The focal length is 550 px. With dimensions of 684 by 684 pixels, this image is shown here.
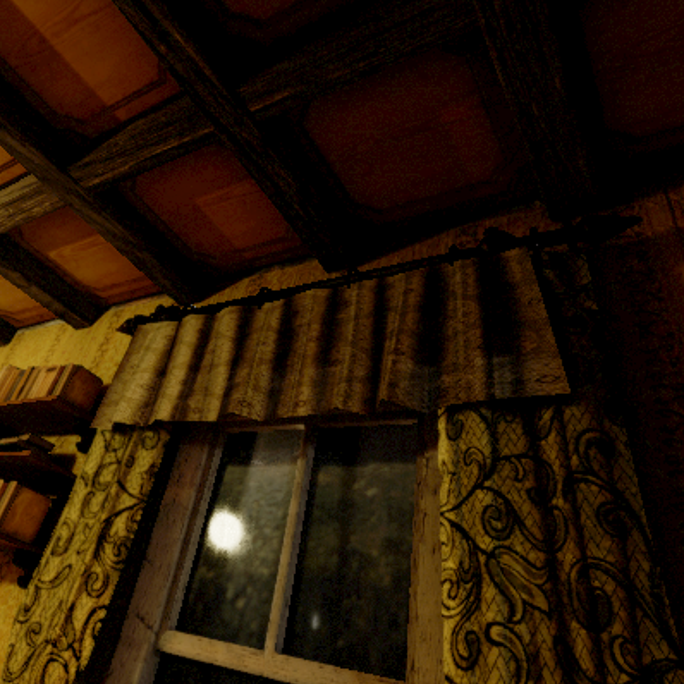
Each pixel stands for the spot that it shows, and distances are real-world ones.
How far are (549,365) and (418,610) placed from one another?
0.68 m

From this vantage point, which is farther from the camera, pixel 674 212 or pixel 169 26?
pixel 674 212

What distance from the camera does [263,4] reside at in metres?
1.46

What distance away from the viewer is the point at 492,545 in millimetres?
1319

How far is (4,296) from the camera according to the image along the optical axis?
121 inches

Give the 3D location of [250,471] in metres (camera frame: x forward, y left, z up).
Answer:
(2.02, 0.34, -0.45)

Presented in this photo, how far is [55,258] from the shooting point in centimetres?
267

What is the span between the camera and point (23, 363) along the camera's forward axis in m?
3.13

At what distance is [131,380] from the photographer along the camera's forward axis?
83.4 inches

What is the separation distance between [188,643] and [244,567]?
262 millimetres

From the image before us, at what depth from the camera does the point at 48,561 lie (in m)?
1.90

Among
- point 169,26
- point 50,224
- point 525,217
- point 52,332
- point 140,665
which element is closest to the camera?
point 169,26

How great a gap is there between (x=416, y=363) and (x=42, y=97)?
5.34ft

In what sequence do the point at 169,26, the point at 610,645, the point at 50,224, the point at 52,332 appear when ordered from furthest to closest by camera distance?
1. the point at 52,332
2. the point at 50,224
3. the point at 169,26
4. the point at 610,645

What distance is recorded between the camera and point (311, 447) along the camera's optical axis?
1928 mm

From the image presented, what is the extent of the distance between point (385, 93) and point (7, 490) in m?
2.07

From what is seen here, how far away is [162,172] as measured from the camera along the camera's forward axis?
2.07m

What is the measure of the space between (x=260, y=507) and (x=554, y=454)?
0.99 metres

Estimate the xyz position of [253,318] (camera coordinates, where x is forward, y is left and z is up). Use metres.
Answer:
(2.03, 0.34, 0.09)

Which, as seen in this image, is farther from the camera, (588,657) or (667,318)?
(667,318)

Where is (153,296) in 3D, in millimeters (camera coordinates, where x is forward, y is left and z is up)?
(2837, 1020, 250)

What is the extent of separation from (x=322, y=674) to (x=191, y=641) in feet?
1.48
